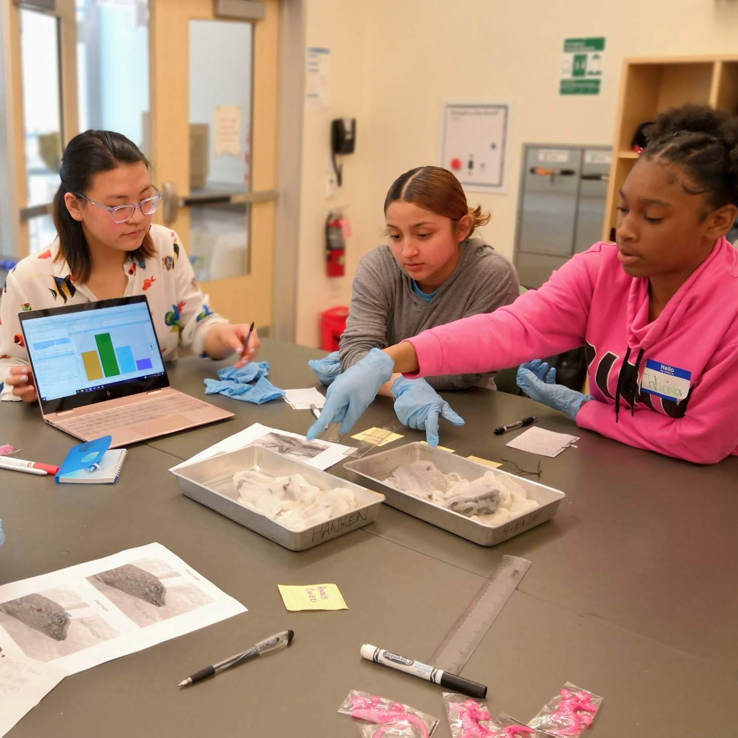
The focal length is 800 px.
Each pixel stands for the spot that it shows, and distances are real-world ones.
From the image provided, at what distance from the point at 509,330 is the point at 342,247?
274 cm

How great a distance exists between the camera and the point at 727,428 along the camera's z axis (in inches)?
60.6

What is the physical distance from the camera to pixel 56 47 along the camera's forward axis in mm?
3193

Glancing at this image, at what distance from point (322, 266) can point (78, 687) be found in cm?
368

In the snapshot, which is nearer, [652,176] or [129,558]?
[129,558]

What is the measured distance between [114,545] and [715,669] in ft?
2.74

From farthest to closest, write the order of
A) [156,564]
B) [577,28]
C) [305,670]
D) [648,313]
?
[577,28] → [648,313] → [156,564] → [305,670]

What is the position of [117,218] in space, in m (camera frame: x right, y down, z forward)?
(-0.59, -0.35, 1.86)

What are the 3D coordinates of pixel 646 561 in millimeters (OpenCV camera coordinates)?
(421, 293, 1214)

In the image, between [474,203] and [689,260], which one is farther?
[474,203]

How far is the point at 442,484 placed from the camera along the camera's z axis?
1.38m

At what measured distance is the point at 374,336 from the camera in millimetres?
2029

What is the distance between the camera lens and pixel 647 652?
1.00 m

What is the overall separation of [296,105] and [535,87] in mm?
1201

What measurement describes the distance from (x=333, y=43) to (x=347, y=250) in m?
1.09

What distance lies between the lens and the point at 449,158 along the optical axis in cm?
411

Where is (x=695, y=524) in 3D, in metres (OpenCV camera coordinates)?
(0.55, 0.26, 1.34)

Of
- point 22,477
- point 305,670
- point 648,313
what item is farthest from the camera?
point 648,313

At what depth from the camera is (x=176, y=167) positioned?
3.74 m

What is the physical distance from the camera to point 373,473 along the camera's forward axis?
56.2 inches

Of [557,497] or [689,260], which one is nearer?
[557,497]

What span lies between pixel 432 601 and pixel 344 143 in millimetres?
3513

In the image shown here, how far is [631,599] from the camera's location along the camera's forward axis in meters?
1.11
